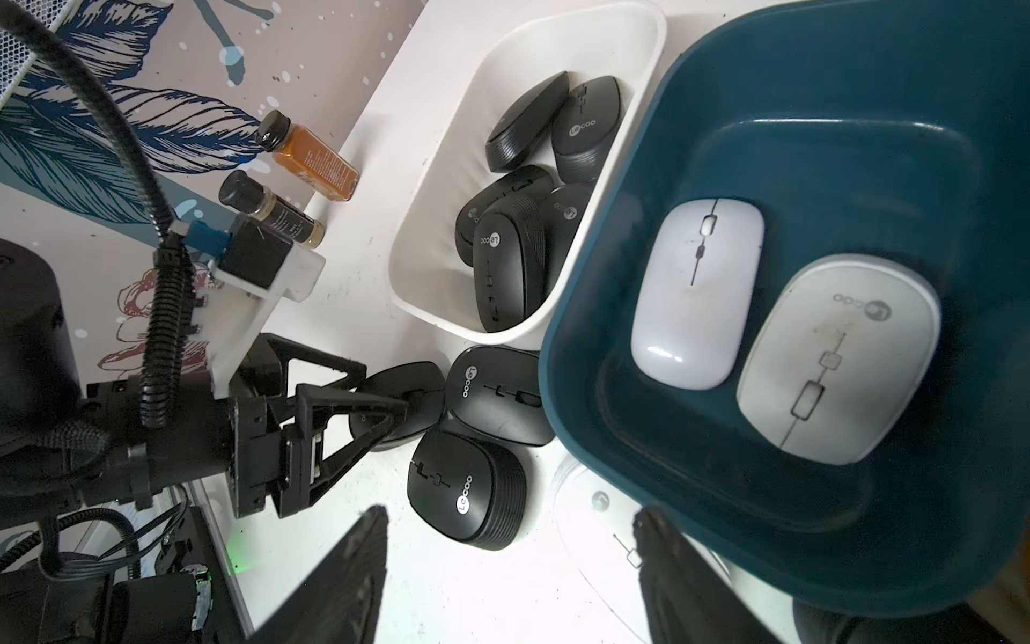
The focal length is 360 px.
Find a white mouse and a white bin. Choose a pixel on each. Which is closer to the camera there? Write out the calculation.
White mouse: pixel (703, 264), depth ≈ 20.4 cm
White bin: pixel (609, 38), depth ≈ 27.3 cm
Compare the depths: 20.4 < 27.3
Closer to the camera: white mouse
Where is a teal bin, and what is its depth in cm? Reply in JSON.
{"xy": [849, 115], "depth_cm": 20.8}
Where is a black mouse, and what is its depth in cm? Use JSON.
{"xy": [588, 119], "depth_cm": 27.3}
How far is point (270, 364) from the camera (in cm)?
22.5
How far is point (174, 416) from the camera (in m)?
0.18
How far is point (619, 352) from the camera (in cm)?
23.2
